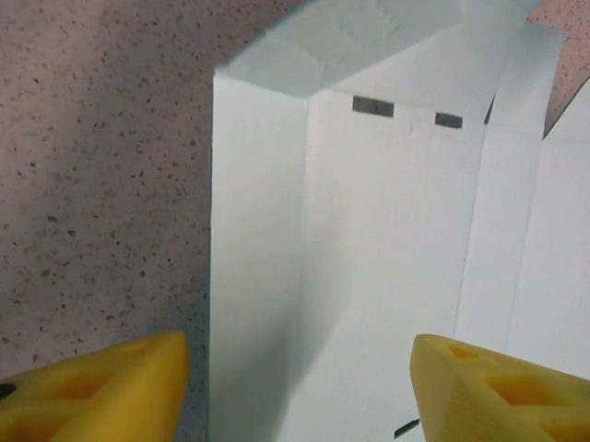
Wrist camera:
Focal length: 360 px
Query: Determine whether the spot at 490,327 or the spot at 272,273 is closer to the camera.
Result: the spot at 272,273
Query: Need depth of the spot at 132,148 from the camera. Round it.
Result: 19 cm
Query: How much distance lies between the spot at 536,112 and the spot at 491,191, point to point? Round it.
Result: 5 cm
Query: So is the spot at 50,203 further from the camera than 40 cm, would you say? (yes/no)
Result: no
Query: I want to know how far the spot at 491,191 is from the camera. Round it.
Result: 17 cm
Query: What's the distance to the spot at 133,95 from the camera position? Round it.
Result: 19 cm
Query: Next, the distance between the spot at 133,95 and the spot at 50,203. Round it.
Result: 7 cm
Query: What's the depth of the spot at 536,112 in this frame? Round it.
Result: 18 cm
